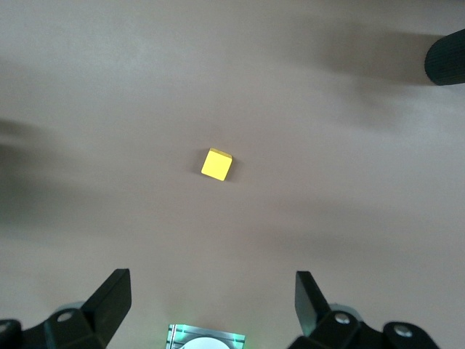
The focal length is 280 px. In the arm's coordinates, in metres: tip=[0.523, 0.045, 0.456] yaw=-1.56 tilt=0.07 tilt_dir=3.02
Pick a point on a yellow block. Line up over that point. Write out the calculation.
Yellow block: at (216, 165)
Spot straight below the gripper: (228, 167)
Gap right in the picture: about -0.024 m
Gap up in the picture: about 0.003 m
Picture right, in the arm's axes = (cos(yaw), sin(yaw)) = (cos(-1.56), sin(-1.56)) = (0.011, -1.000)
Picture up, in the arm's axes = (-sin(yaw), cos(yaw)) = (1.000, 0.011)
Move = gap right * picture right + gap up * picture up = -0.024 * (0.011, -1.000) + 0.003 * (1.000, 0.011) = (0.003, 0.024) m
Target = tip + move = (0.523, 0.045) + (0.003, 0.024) = (0.526, 0.069) m
Length of the move = sqrt(0.003^2 + 0.024^2) = 0.024 m
Lined up already (within 0.02 m)? 0.024 >= 0.02, so no
